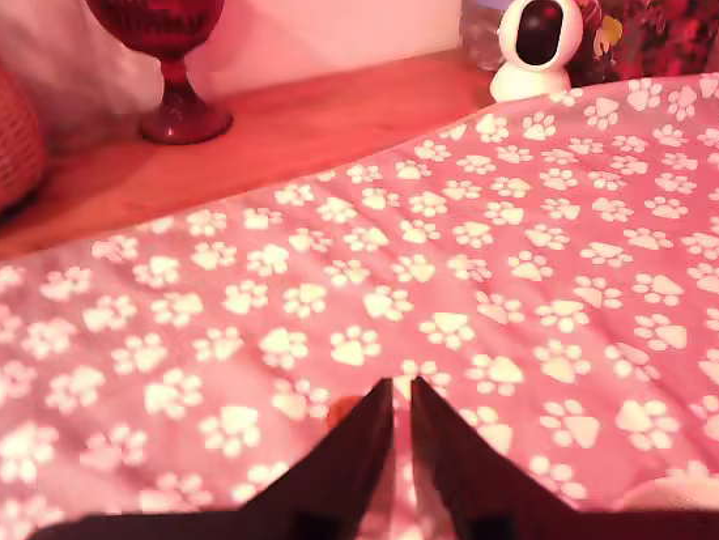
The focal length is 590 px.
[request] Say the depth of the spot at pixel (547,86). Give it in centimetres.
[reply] ~58.6 cm.
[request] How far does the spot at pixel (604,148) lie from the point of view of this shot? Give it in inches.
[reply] ~21.8 in.
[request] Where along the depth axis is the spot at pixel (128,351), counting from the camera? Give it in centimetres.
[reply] ~37.2 cm.
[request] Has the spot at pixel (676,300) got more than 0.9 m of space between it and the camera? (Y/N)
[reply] N.
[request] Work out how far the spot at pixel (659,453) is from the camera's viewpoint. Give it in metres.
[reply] ~0.309 m.
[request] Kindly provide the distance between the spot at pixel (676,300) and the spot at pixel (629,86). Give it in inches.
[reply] ~10.2 in.
